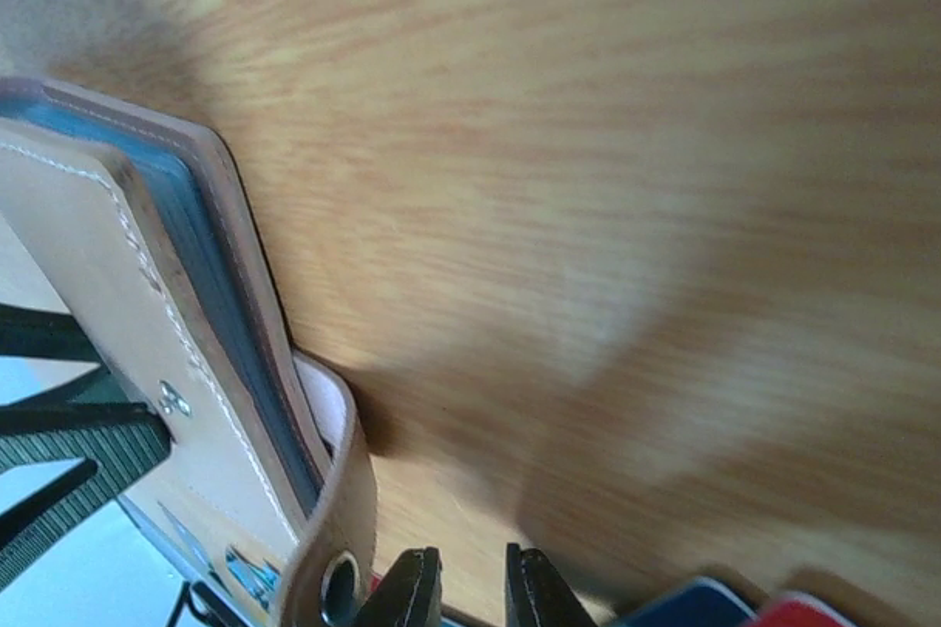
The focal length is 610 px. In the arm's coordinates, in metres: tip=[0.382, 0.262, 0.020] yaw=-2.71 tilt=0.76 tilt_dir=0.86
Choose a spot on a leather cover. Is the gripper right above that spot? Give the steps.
Leather cover: pixel (62, 198)
Where the gripper would land: (505, 545)
Error right in the image ≈ -0.070 m
Error up in the image ≈ 0.047 m
Image right, in the arm's axes = (cos(yaw), sin(yaw)) = (cos(-2.71), sin(-2.71)) = (-0.908, -0.418)
Image up, in the arm's axes = (-sin(yaw), cos(yaw)) = (0.418, -0.908)
Move = error right × image right + error up × image up = -0.070 × (-0.908, -0.418) + 0.047 × (0.418, -0.908) = (0.083, -0.013) m
New position = tip + move = (0.382, 0.262) + (0.083, -0.013) = (0.465, 0.249) m
Length of the move = √(0.083² + (-0.013)²) = 0.084 m
Lined up (within 0.02 m)? 0.084 ≥ 0.02, so no
